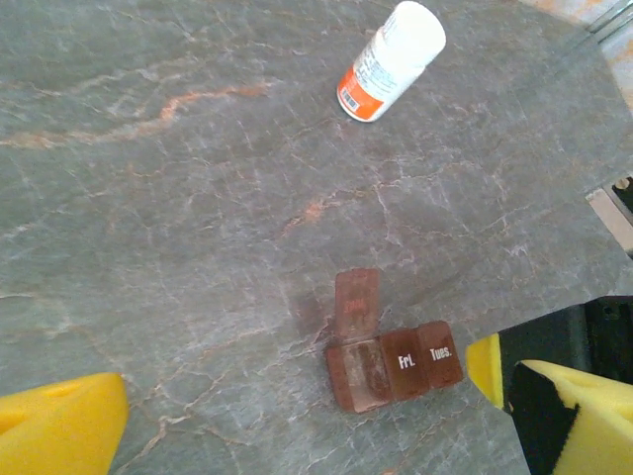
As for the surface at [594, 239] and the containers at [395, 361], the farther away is the surface at [594, 239].
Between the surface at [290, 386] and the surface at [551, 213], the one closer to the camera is the surface at [290, 386].
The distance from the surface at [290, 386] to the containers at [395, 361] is 2.5 inches.
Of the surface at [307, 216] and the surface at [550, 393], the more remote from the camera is the surface at [307, 216].
